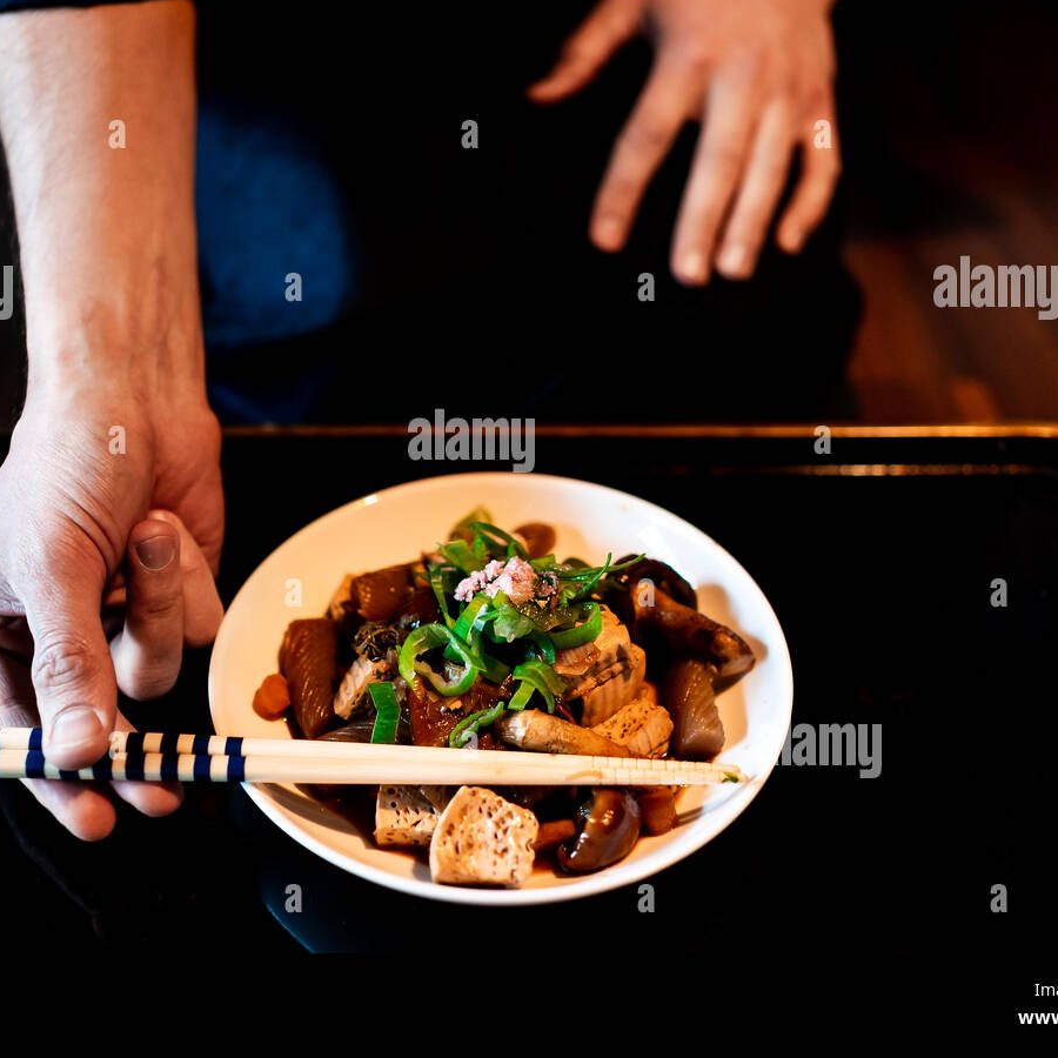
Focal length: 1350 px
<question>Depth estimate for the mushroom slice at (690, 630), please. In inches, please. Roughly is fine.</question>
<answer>16 inches</answer>
